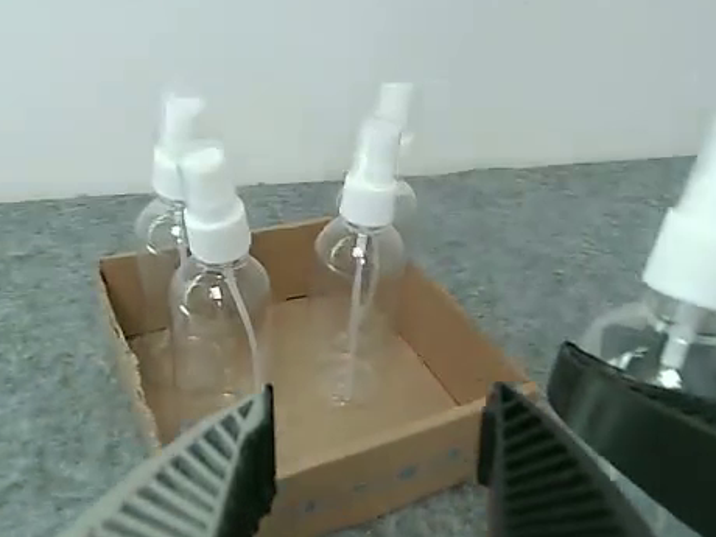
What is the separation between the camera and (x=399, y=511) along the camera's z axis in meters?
0.341

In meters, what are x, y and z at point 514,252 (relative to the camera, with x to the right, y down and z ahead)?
(0.128, -0.013, 0.577)

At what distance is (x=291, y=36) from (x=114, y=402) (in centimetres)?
32.6

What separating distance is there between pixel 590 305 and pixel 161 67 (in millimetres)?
374

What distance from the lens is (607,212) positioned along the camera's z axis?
0.640 metres

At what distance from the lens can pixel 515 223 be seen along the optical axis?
24.08 inches

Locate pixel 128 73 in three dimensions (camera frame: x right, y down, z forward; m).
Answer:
(-0.174, -0.148, 0.538)

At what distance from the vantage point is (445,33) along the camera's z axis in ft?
1.950

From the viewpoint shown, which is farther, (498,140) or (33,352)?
(498,140)

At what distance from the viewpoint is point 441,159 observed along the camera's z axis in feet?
2.206

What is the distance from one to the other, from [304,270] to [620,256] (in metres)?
0.280

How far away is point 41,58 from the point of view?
0.510 m

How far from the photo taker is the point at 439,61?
61.0 cm

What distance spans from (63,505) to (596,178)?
1.820 ft

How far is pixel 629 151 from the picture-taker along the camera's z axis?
2.408ft

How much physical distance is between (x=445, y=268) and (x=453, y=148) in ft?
0.550

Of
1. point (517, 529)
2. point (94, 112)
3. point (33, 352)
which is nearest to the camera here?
point (517, 529)

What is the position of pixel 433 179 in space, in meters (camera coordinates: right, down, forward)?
(0.069, -0.081, 0.648)

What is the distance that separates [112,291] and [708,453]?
0.339 m

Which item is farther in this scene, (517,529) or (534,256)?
(534,256)

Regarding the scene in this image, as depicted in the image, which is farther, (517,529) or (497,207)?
(497,207)

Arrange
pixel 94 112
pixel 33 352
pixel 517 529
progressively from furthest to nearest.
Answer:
1. pixel 94 112
2. pixel 33 352
3. pixel 517 529

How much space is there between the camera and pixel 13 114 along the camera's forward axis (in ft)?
1.720
